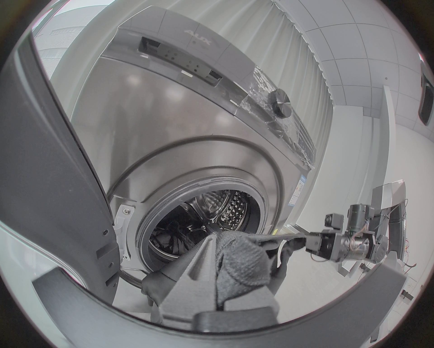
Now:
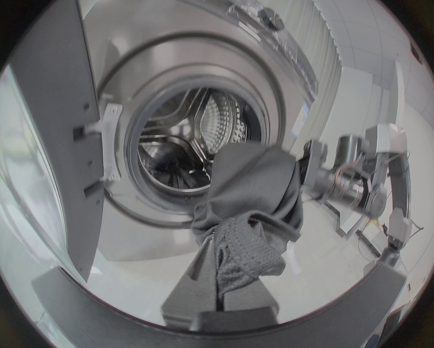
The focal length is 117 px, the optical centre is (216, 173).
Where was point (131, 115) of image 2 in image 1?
[142, 216]
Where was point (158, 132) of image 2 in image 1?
hidden
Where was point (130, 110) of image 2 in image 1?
[142, 212]
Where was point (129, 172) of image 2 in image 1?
[139, 256]
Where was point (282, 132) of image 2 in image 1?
[280, 207]
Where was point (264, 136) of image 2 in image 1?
[263, 217]
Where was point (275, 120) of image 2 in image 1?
[274, 200]
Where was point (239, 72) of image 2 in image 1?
[244, 168]
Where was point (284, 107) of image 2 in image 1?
[283, 187]
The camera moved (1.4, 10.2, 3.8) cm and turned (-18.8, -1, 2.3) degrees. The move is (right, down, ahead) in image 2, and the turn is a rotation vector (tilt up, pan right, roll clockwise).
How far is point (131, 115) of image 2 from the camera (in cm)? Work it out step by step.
In image 1: (142, 216)
Lens distortion: too large to triangulate
Estimated depth ≈ 13.8 cm
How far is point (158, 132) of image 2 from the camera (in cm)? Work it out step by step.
In image 1: hidden, so can't triangulate
Estimated depth ≈ 41.8 cm
